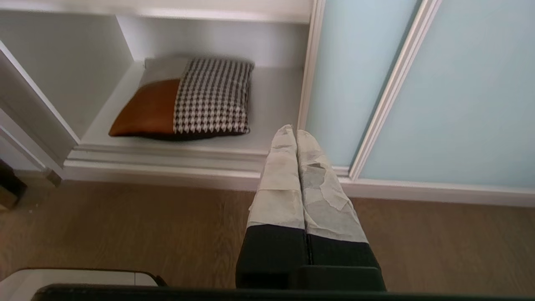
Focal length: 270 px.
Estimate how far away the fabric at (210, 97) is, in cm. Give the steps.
Actual span: about 23.7 cm
Opposite edges: (176, 95), (248, 101)
Span in the image = sqrt((248 - 176)^2 + (101 - 95)^2) = 72 px
Depth = focal length * actual span / span in the image = 270 * 23.7 / 72 = 88.9 cm
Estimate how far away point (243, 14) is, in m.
0.567
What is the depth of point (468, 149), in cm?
72.1
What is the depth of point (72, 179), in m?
0.916
